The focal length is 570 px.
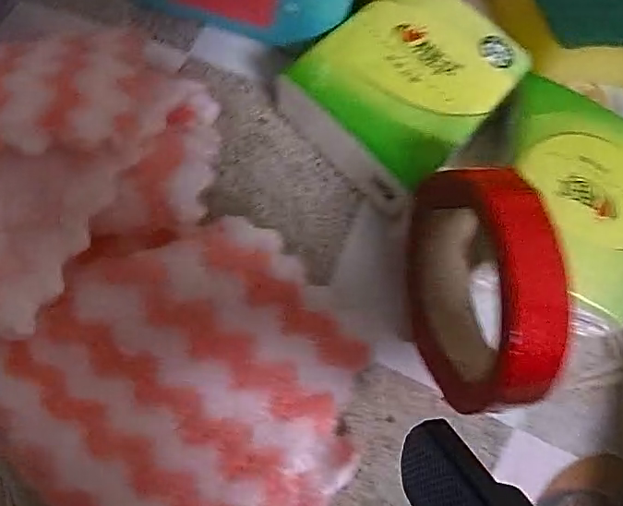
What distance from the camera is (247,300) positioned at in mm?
132

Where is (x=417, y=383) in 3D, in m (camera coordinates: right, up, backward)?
(0.030, -0.035, -0.150)

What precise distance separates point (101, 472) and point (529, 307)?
0.093 metres

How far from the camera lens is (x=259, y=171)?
0.159 m

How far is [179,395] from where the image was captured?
0.124 m

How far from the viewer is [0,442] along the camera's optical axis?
0.103 meters

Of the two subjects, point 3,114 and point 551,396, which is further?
point 551,396

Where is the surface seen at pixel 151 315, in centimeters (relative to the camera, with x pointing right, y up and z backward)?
(-3.6, -1.4, -12.3)

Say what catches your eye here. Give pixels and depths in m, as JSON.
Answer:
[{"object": "coral zigzag cloth", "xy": [152, 416], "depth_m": 0.119}]

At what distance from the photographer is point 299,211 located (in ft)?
0.517

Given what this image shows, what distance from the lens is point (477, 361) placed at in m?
0.136

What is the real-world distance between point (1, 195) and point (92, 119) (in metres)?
0.025

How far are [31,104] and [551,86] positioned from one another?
5.61 inches

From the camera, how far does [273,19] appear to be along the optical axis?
0.152m

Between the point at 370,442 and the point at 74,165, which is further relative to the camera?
the point at 370,442

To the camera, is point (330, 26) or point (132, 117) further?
point (330, 26)

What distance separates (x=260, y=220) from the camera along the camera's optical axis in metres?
0.156
